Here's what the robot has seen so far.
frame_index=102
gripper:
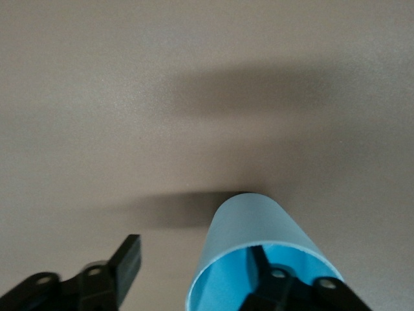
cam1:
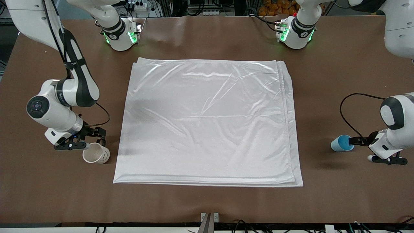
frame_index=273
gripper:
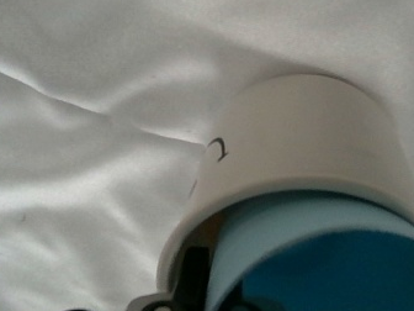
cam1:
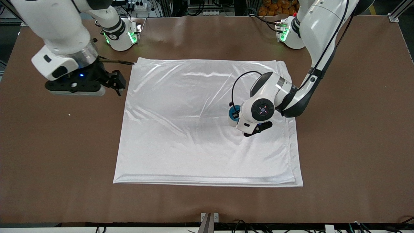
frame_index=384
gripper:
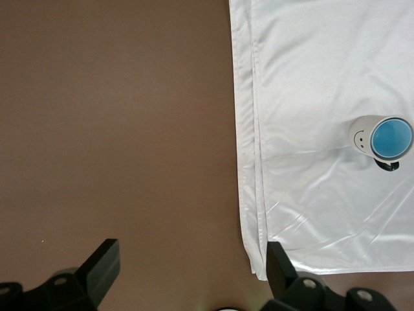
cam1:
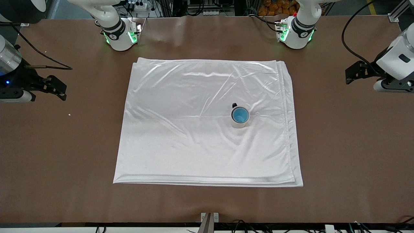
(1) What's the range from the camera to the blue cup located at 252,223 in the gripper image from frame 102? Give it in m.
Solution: ~0.126 metres
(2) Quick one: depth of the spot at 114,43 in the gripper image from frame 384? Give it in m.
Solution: ~0.538 metres
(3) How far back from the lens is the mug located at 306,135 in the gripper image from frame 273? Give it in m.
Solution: ~0.149 metres
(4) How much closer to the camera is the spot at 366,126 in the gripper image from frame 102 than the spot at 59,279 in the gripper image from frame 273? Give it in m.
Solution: 0.136 metres
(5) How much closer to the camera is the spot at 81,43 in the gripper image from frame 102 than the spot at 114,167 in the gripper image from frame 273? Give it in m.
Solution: 0.078 metres
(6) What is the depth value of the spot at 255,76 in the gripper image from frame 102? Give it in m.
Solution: ~0.171 metres
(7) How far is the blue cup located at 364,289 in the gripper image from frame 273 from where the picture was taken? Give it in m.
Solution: ~0.179 metres
